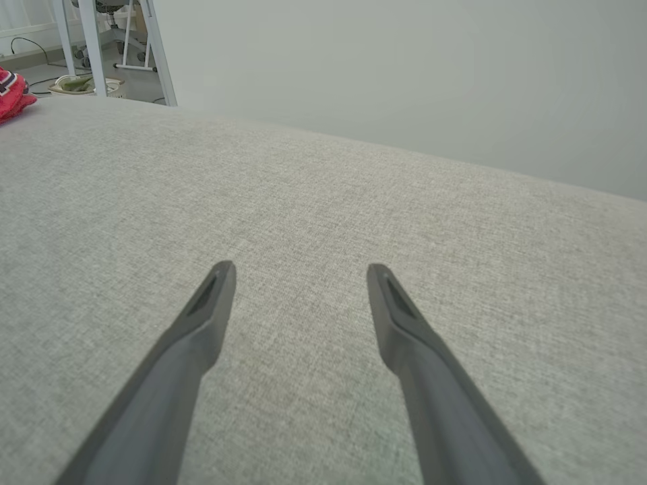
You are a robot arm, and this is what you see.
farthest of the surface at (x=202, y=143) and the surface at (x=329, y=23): The surface at (x=329, y=23).
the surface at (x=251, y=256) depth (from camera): 0.160 m.
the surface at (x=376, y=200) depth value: 0.207 m.
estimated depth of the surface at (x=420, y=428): 0.070 m.
